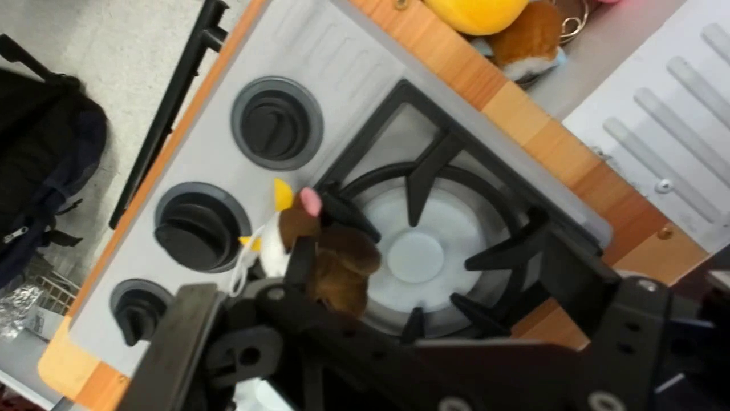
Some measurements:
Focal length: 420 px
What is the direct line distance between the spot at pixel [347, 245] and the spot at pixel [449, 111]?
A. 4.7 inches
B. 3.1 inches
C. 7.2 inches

B

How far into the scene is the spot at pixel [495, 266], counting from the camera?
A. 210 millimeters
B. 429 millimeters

A

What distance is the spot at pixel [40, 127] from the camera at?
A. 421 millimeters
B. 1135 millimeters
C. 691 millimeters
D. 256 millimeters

C

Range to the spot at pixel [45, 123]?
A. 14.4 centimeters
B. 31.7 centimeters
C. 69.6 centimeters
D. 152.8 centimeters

C

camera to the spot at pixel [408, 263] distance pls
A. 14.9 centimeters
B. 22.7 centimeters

B

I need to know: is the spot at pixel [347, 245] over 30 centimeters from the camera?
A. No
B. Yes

A

